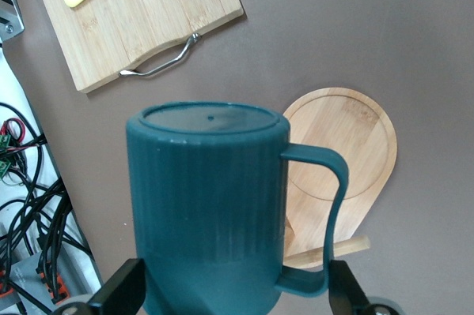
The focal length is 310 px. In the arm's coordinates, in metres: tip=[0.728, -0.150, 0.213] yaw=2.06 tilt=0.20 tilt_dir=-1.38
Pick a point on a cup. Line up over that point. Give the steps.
Cup: at (208, 206)
Spot straight below the gripper: (236, 277)
Error right in the image ≈ -0.002 m
Error up in the image ≈ 0.045 m
Image right, in the arm's axes = (cos(yaw), sin(yaw)) = (cos(2.06), sin(2.06)) = (-0.470, 0.883)
Image up, in the arm's axes = (-sin(yaw), cos(yaw)) = (-0.883, -0.470)
Move = error right × image right + error up × image up = -0.002 × (-0.470, 0.883) + 0.045 × (-0.883, -0.470) = (-0.039, -0.023) m
Goal = tip + move = (0.728, -0.150) + (-0.039, -0.023) = (0.689, -0.173) m
Length of the move = √((-0.039)² + (-0.023)²) = 0.045 m
Already lined up (within 0.02 m)? 0.045 ≥ 0.02, so no
